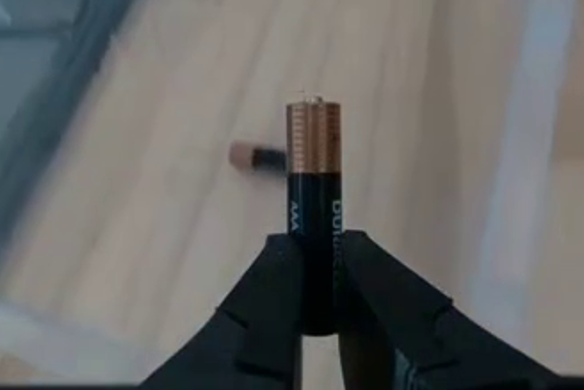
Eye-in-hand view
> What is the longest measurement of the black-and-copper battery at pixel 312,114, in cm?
4.4 centimeters
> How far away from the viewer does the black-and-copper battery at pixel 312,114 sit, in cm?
11.0 centimeters
